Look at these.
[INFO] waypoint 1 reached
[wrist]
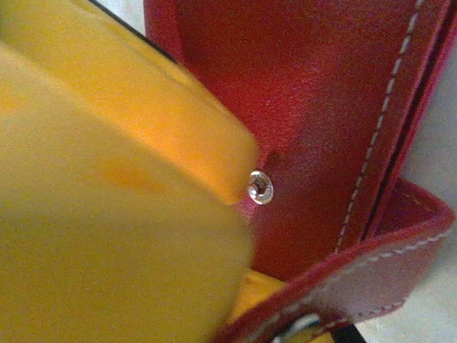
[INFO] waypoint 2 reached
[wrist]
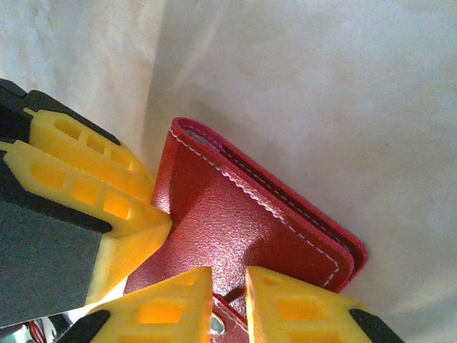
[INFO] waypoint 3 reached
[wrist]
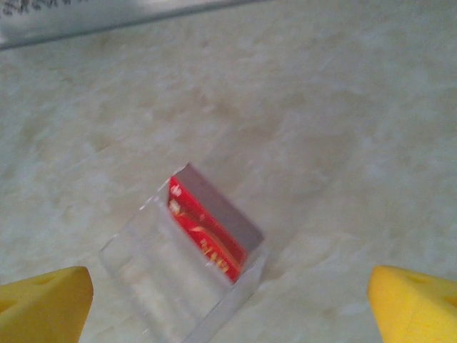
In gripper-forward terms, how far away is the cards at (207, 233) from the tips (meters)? 0.099 m
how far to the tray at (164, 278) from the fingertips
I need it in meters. 0.186 m
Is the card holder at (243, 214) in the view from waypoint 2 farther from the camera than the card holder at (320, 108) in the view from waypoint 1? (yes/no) yes
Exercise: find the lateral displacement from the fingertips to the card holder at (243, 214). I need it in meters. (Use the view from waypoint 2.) right by 0.004 m
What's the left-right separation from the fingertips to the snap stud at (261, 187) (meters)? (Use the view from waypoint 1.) right by 0.008 m
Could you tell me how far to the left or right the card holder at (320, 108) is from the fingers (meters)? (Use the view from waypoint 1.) right by 0.019 m
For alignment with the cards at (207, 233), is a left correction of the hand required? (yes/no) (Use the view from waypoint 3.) yes
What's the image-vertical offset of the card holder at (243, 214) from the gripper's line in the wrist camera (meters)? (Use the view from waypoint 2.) up by 0.022 m
